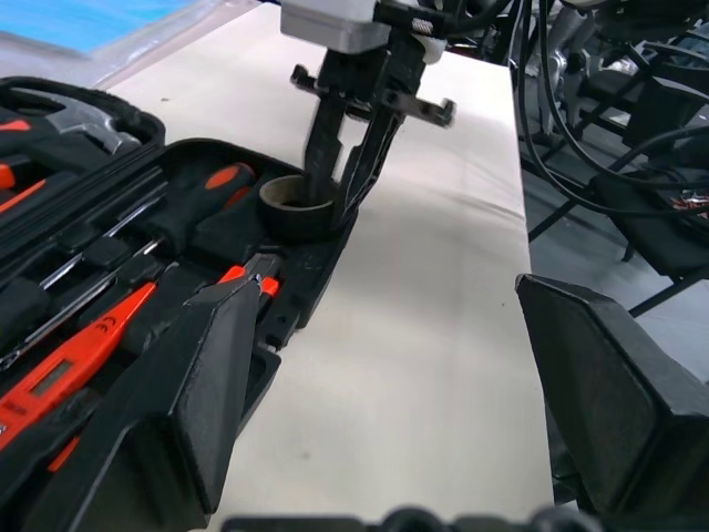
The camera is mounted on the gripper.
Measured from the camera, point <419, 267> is 28.4 cm away.
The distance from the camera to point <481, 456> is 19.9 cm.
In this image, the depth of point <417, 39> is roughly 21.9 cm.
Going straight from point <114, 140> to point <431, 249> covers 21.9 cm.
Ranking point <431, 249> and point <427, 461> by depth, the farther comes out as point <431, 249>.
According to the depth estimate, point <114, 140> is 27.6 cm from the camera.
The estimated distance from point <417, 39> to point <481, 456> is 20.5 cm.
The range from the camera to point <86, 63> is 39.1 cm.
